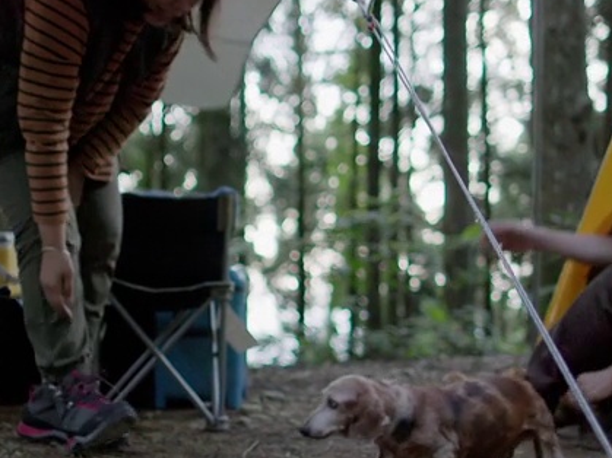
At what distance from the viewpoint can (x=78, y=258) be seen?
400 centimetres

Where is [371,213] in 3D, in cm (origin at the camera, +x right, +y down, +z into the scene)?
(58, -14, 1151)

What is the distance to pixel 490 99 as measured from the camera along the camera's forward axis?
1950cm

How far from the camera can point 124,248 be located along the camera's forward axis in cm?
482

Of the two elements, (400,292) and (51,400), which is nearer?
(51,400)

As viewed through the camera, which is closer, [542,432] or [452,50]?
[542,432]

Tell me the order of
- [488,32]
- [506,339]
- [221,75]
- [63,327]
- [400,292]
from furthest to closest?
[488,32] → [400,292] → [506,339] → [221,75] → [63,327]

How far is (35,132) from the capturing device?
141 inches

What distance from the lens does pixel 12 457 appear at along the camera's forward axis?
374cm

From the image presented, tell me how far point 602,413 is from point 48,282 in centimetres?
206

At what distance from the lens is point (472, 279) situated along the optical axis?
11.8 m

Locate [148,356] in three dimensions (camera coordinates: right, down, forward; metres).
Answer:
(-0.61, 0.50, 4.82)

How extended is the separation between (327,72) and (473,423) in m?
16.4

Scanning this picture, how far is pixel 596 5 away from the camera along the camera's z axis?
1386 cm

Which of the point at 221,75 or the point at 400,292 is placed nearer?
the point at 221,75

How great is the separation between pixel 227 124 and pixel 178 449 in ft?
30.0

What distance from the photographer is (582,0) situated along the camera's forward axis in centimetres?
873

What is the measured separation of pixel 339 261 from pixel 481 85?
13.0 feet

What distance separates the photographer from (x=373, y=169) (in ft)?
48.1

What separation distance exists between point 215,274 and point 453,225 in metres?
8.46

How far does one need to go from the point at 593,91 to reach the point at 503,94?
485 cm

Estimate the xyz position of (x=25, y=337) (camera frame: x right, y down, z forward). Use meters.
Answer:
(-1.16, 0.45, 5.08)

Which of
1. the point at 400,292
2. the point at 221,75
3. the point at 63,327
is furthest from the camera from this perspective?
the point at 400,292
